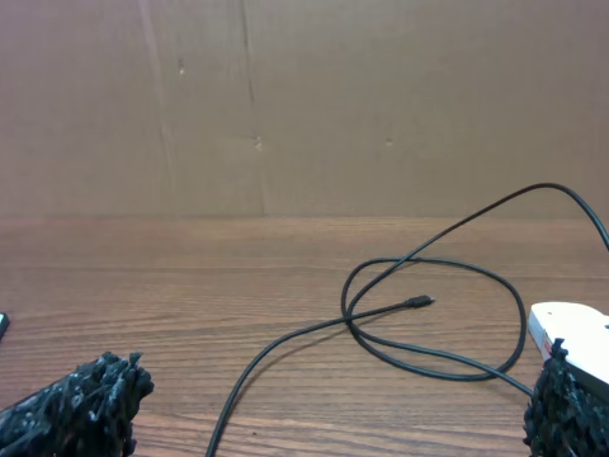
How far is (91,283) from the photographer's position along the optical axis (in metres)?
0.513

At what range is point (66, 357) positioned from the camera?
396mm

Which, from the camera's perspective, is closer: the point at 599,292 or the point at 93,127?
the point at 599,292

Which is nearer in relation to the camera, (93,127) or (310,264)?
(310,264)

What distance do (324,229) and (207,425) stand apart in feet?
1.122

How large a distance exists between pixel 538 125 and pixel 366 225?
0.277 meters

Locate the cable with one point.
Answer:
[419, 302]

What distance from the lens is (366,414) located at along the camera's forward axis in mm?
307

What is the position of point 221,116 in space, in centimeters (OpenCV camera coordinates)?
(-12.0, -16.4, 61.2)

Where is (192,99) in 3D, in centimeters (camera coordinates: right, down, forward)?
(-16.1, -18.7, 61.0)

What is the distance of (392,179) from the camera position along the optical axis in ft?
1.993

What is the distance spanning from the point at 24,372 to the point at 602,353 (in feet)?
1.533

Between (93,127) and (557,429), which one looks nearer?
(557,429)

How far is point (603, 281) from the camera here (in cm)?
42.8

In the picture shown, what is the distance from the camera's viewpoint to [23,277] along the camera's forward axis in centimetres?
54.4

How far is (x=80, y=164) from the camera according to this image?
2.244 feet

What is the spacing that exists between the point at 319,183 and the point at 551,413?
55.6 cm

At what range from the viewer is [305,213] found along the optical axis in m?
0.654

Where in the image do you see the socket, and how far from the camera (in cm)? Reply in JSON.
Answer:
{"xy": [596, 349], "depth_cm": 26.9}
